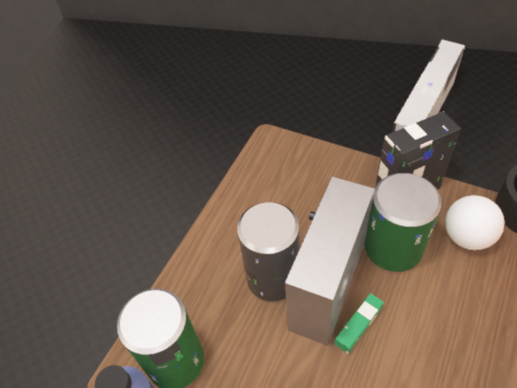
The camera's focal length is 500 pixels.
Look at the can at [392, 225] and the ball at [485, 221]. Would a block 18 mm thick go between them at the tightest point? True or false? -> True.
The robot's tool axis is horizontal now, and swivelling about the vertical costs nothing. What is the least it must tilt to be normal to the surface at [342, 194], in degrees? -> 90 deg.
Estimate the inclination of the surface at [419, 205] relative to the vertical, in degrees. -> 90 deg.
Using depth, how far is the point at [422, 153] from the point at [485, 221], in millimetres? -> 107 mm.
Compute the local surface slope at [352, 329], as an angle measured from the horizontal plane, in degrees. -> 0 deg.
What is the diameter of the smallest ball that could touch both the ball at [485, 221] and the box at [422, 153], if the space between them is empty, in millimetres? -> 46 mm.
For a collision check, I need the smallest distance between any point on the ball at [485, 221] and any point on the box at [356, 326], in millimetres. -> 121 mm.
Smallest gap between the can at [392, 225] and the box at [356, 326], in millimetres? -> 43 mm.
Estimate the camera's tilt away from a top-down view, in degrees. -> 37 deg.
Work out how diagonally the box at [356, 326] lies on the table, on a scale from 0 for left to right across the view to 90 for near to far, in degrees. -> 50 deg.
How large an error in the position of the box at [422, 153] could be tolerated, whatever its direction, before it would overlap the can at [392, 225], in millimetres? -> 18 mm.
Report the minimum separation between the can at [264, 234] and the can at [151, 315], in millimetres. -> 86 mm.
